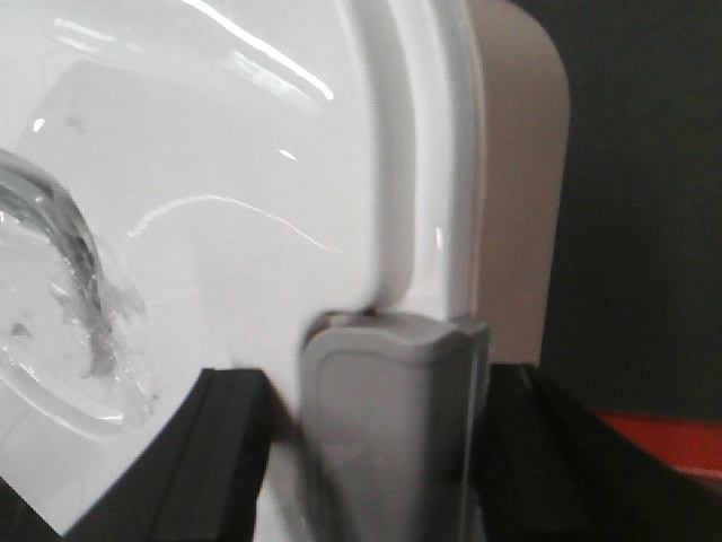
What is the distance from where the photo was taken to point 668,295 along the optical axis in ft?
1.085

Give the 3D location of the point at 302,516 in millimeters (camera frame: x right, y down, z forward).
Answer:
(-10, 49, 104)

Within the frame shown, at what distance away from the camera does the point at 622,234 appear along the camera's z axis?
1.146ft

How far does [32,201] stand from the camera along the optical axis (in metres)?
0.138

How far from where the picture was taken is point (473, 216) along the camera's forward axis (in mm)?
90

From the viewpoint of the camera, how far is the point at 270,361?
103 millimetres

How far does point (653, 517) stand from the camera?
0.204ft

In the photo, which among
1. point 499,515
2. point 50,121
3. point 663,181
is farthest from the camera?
point 663,181

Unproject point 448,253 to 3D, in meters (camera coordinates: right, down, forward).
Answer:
(0.014, 0.000, 0.089)

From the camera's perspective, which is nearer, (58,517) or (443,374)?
(443,374)

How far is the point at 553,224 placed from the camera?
0.413 ft

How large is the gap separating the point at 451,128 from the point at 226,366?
0.065 meters

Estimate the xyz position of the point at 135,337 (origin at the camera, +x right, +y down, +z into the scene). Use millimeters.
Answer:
(-54, 20, 136)

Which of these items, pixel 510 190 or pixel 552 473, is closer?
pixel 552 473

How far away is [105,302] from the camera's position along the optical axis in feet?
0.444

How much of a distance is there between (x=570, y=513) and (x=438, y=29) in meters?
0.067

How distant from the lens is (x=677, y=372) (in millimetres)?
324

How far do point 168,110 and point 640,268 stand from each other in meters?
0.315

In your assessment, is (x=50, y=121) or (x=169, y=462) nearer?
(x=169, y=462)

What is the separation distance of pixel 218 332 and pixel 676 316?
0.989 ft

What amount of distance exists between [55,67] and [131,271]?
46mm

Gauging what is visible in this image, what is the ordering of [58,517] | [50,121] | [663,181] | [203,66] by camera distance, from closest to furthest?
[203,66], [50,121], [58,517], [663,181]

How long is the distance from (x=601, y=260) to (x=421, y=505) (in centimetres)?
30.1
